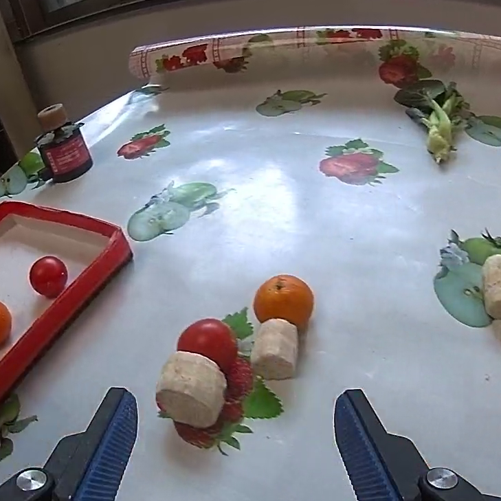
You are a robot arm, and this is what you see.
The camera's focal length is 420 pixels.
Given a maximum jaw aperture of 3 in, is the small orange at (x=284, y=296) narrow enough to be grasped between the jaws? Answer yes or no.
yes

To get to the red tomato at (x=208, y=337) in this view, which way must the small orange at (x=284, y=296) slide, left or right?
left

